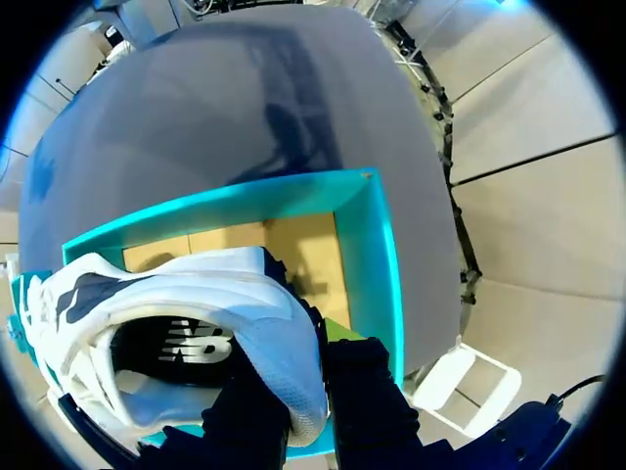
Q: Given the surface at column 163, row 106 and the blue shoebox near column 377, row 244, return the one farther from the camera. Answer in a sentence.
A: Between the blue shoebox near column 377, row 244 and the surface at column 163, row 106, the one that lies farther from the camera is the surface at column 163, row 106.
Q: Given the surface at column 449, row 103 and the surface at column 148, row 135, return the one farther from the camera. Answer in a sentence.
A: Between the surface at column 148, row 135 and the surface at column 449, row 103, the one that lies farther from the camera is the surface at column 449, row 103.
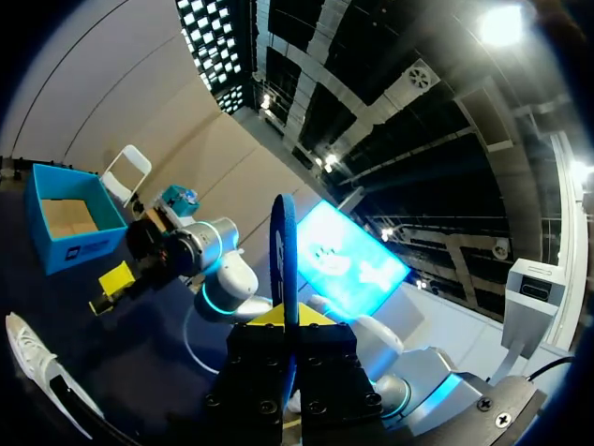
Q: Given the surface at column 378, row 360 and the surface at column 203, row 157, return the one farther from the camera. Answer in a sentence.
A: Between the surface at column 203, row 157 and the surface at column 378, row 360, the one that lies farther from the camera is the surface at column 203, row 157.
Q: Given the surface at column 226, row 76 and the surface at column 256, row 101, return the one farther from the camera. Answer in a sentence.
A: Between the surface at column 256, row 101 and the surface at column 226, row 76, the one that lies farther from the camera is the surface at column 256, row 101.
